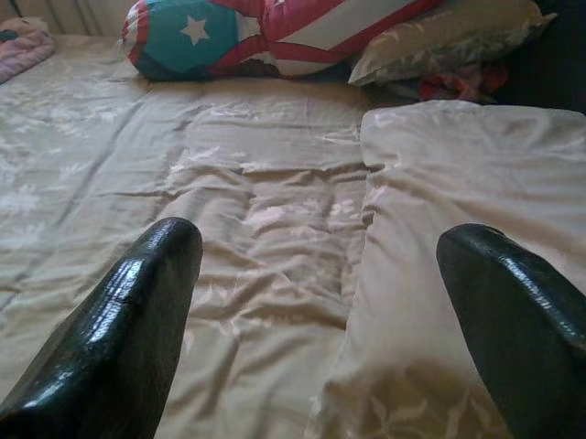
distance camera the point at (104, 70)
Roughly is fine.
Roughly 106 cm from the viewpoint.
ok so the point at (76, 147) and the point at (345, 398), which one is further away from the camera in this shot
The point at (76, 147) is the more distant one.
The point at (122, 187) — depth? Roughly is fine.
It's roughly 64 cm from the lens.
The point at (200, 163) is how far from the camera? Roughly is fine.
71 cm.
Of the point at (283, 288) and the point at (310, 198), which lies nearer to the camera?
The point at (283, 288), it seems.
